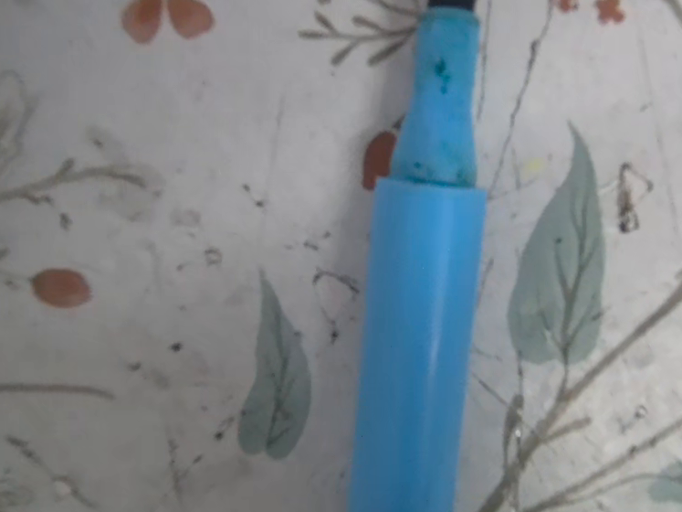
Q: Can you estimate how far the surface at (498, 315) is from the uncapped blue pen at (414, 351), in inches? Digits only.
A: 0.7
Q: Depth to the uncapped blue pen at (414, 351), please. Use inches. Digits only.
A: 3.0
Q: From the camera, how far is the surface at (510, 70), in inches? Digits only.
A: 3.3
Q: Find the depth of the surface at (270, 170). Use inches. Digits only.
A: 3.5
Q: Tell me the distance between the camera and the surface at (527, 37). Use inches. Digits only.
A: 3.3
